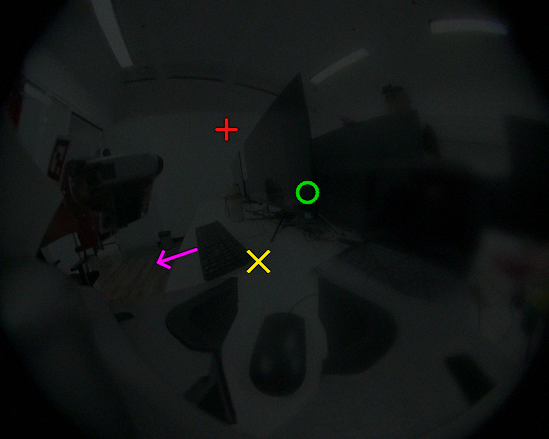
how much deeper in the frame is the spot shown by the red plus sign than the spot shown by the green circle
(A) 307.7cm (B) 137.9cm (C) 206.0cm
C
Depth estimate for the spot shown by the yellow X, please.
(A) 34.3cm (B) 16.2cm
A
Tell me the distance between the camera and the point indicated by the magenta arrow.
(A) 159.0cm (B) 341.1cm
A
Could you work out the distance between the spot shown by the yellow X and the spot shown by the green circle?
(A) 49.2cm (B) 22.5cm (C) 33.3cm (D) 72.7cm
B
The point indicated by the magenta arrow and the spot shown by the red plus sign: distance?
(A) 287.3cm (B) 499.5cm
A
